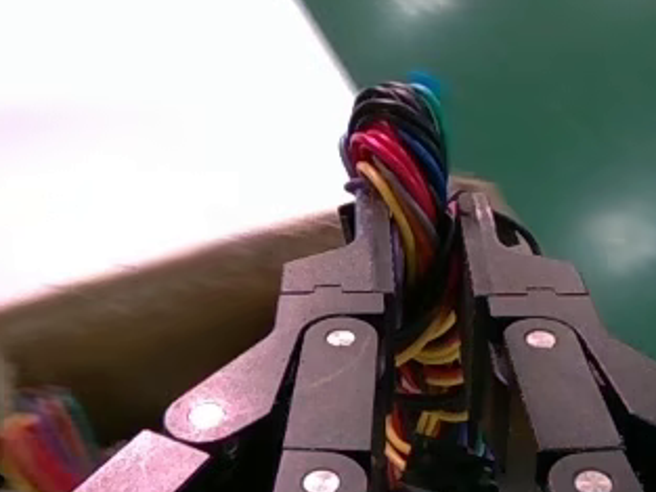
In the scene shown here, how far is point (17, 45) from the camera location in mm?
907

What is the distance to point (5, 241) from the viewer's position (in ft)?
2.584

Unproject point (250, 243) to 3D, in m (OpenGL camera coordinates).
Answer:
(-0.040, 0.001, -0.485)

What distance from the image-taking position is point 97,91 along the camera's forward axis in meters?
0.899

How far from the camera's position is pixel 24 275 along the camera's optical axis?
0.775 meters

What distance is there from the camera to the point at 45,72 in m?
0.898

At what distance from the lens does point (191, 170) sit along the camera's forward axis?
2.859ft

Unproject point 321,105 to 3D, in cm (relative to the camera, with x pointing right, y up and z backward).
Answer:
(-0.5, 14.7, -95.2)

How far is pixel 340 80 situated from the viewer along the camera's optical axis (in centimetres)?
97.8

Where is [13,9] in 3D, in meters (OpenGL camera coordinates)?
(-0.319, 0.242, -0.934)

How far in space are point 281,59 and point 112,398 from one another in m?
0.542

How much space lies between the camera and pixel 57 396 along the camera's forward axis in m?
0.396

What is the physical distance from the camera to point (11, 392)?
42.8 cm
